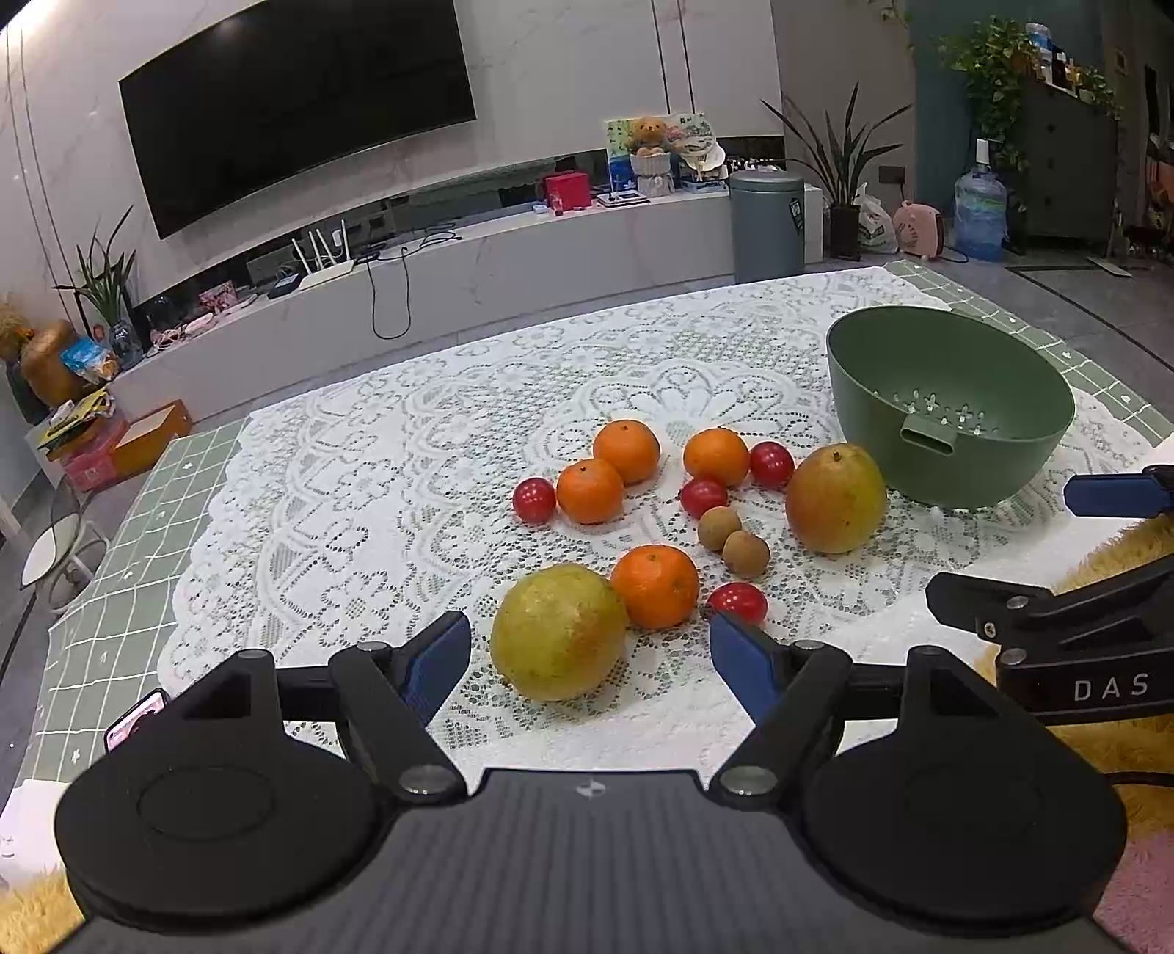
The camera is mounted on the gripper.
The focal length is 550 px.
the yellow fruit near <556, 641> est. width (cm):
6.8
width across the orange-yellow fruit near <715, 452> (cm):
4.5
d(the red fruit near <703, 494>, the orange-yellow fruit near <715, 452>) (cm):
3.1
